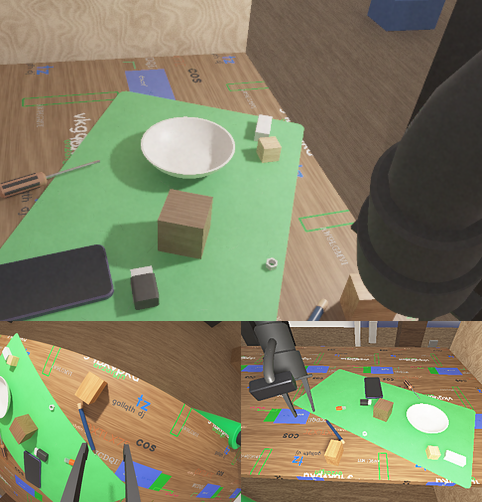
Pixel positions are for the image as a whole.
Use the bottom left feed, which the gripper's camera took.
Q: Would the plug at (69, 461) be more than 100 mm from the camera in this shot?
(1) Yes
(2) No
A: (1) Yes
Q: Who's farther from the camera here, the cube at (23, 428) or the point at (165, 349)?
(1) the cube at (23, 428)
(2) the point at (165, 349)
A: (2) the point at (165, 349)
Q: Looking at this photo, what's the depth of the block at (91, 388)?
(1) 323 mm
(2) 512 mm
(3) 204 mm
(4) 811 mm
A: (3) 204 mm
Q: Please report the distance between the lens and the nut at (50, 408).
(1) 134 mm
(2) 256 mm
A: (2) 256 mm
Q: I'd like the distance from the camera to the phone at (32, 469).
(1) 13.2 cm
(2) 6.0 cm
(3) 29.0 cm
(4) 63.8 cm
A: (3) 29.0 cm
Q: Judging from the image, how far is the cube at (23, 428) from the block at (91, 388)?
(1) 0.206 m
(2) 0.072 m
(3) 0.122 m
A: (1) 0.206 m
